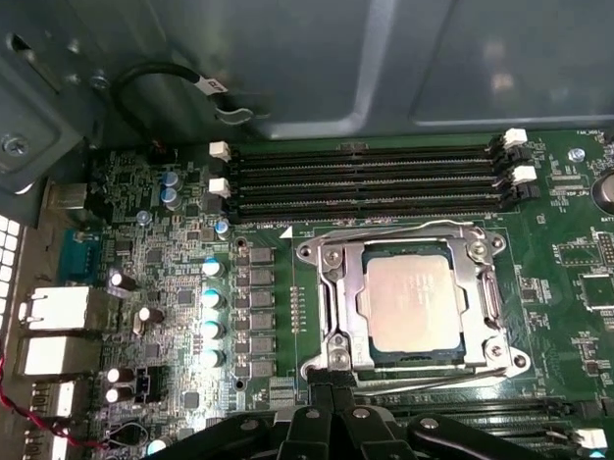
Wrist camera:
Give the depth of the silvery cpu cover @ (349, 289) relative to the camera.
0.178 meters.
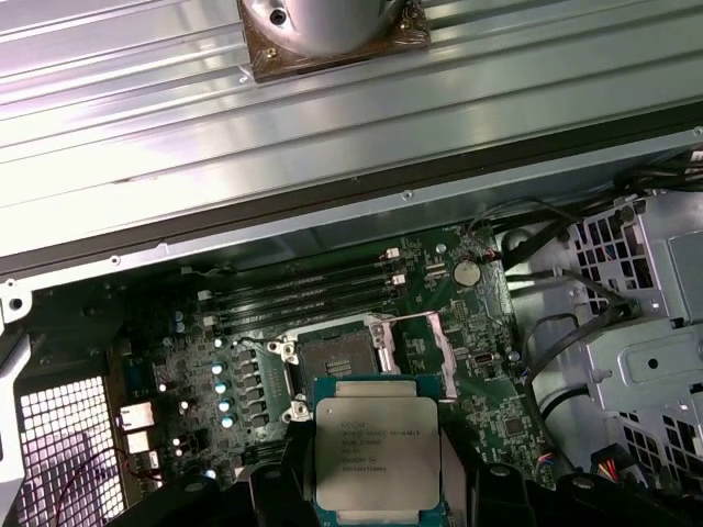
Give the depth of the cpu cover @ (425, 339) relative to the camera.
0.340 meters.
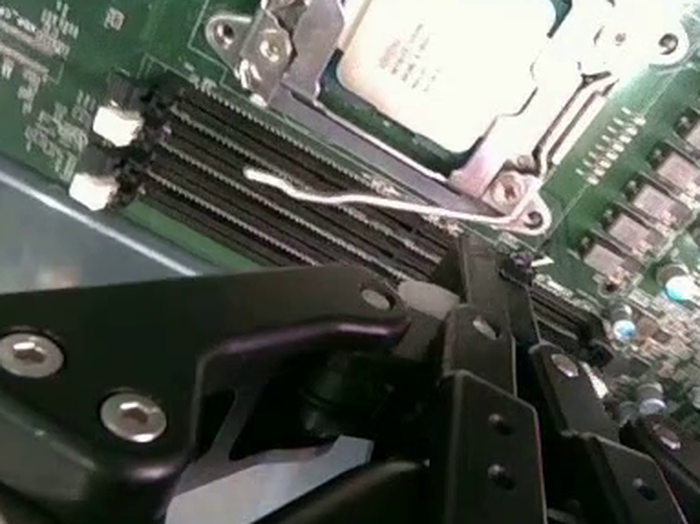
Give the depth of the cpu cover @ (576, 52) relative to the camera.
0.172 meters.
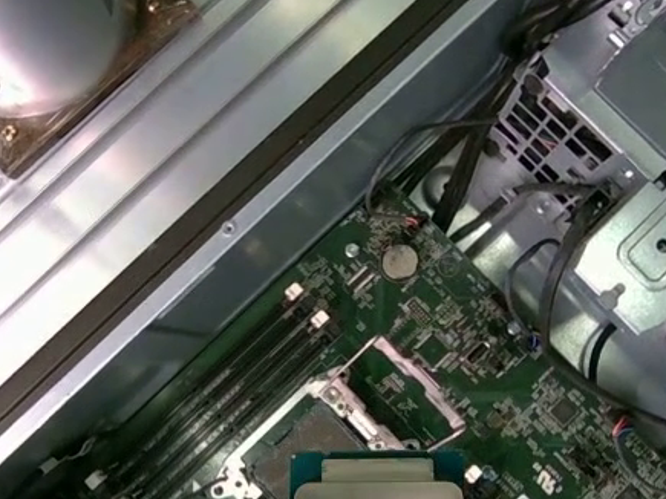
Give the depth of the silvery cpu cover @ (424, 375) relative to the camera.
0.332 meters.
